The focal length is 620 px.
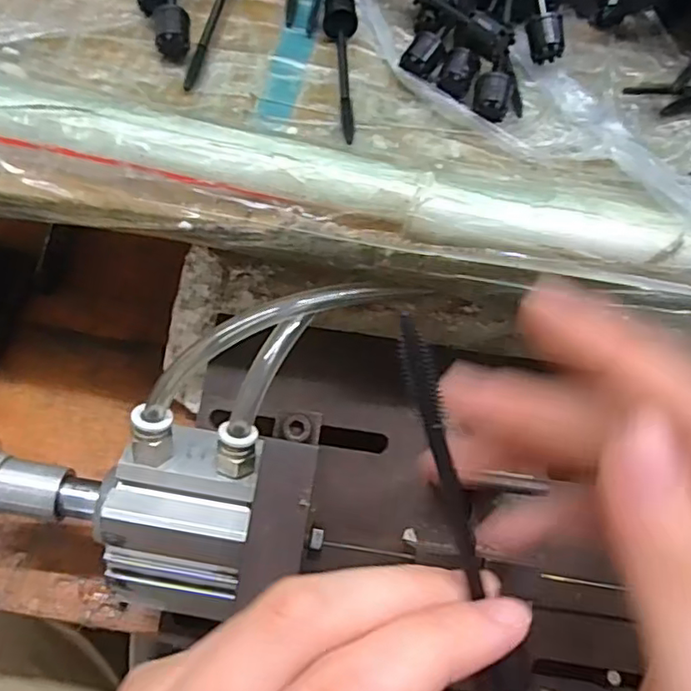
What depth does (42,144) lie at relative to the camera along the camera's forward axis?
216mm

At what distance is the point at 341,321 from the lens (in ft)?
1.01

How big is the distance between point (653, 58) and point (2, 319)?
351mm

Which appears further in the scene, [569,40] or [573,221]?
[569,40]

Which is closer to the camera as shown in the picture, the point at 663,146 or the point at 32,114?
the point at 32,114

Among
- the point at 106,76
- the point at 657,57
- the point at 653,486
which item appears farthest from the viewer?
the point at 657,57

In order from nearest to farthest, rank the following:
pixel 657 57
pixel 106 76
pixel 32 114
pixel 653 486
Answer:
1. pixel 653 486
2. pixel 32 114
3. pixel 106 76
4. pixel 657 57

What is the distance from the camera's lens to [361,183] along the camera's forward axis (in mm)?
211

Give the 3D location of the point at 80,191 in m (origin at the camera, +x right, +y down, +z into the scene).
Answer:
(-0.096, -0.056, 0.218)

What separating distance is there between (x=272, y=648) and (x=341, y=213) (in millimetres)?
144

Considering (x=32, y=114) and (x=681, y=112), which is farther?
(x=681, y=112)

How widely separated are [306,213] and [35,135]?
3.98 inches

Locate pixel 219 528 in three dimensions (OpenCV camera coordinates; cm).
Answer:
(-4.3, 6.3, 20.9)

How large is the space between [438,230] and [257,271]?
0.13m

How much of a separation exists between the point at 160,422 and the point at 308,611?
11.4 centimetres

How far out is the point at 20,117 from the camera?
0.705 ft

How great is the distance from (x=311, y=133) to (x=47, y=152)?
0.10 meters

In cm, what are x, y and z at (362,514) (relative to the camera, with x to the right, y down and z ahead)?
(0.7, 7.7, 28.0)

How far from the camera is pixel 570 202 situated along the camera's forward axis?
0.723ft

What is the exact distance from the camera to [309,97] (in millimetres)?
257

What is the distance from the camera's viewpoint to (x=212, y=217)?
219 millimetres

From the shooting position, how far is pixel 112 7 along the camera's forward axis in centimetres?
27.0

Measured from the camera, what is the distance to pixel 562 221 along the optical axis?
0.708ft
